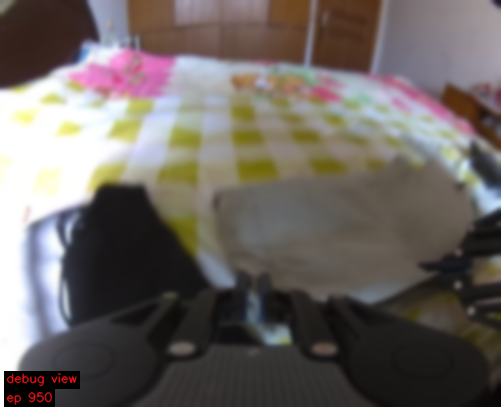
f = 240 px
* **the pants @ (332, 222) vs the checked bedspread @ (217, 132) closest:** the pants
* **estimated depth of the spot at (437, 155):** 46.6 cm
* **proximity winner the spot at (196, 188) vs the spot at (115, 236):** the spot at (115, 236)
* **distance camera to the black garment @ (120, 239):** 20.5 cm
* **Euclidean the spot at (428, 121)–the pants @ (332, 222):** 78.6 cm
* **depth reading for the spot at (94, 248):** 18.8 cm
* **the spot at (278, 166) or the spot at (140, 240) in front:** the spot at (140, 240)
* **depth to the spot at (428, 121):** 66.2 cm
